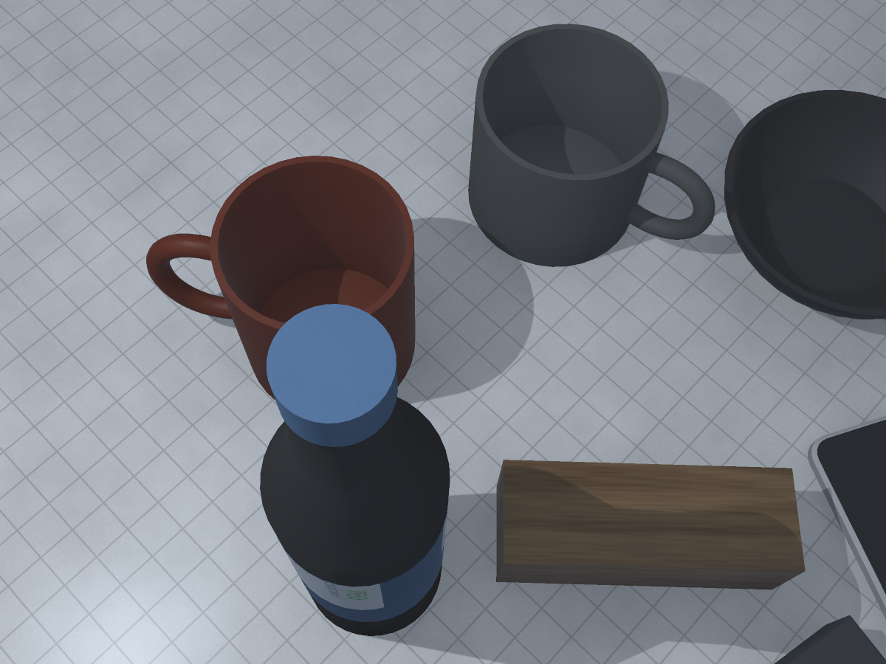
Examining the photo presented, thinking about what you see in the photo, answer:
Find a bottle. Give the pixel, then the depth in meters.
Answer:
(354, 473), 0.259 meters

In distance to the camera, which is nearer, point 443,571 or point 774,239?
point 443,571

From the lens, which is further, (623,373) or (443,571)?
(623,373)

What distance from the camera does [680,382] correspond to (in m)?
0.480

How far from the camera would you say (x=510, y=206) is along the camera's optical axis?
0.469 meters

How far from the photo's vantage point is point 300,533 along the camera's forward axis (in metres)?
0.294

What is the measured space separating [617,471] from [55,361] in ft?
0.886

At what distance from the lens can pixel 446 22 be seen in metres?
0.570

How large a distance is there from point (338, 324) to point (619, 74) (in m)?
0.298

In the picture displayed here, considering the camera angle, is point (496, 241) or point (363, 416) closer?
point (363, 416)

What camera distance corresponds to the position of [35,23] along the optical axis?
56.3 centimetres

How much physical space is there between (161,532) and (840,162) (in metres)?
0.387

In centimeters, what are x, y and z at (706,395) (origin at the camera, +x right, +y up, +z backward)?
(12.7, -3.0, -47.7)

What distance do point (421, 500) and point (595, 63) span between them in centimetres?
27.5

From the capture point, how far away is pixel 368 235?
458 millimetres

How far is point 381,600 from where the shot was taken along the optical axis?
35.1cm

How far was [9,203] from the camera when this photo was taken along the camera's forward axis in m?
0.514

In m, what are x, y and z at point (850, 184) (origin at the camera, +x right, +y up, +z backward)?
(0.214, 0.078, -0.524)
